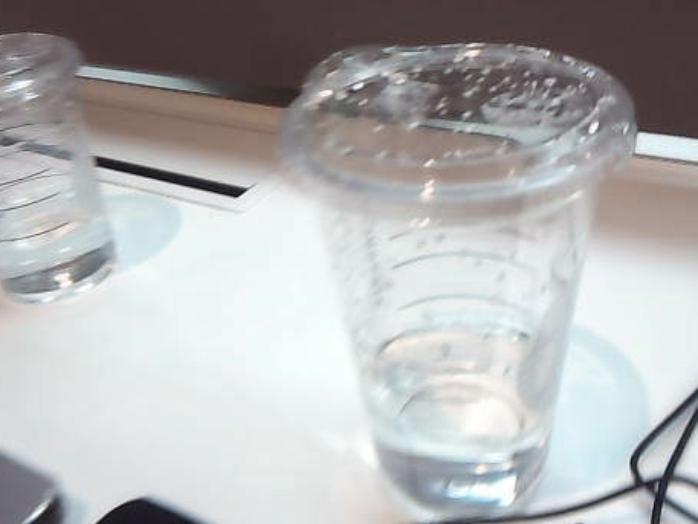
Checking: how far is pixel (x=206, y=75) from my camera right now, in inches? Round it. Answer: approximately 24 inches
How far from the camera would you say pixel (x=239, y=138) is, in inches? Round it. Answer: approximately 22 inches
depth of pixel (x=400, y=11)
(in inches) Round it. Answer: approximately 19 inches
So how far away from us is pixel (x=23, y=289) in this picture, in inches? Round it. Answer: approximately 15 inches
Is pixel (x=42, y=350) less than 7 inches out from the lens? Return a boolean. Answer: false
Pixel (x=468, y=504) and pixel (x=278, y=32): how much farther off is the second one, in inches? Round it. Answer: approximately 12 inches
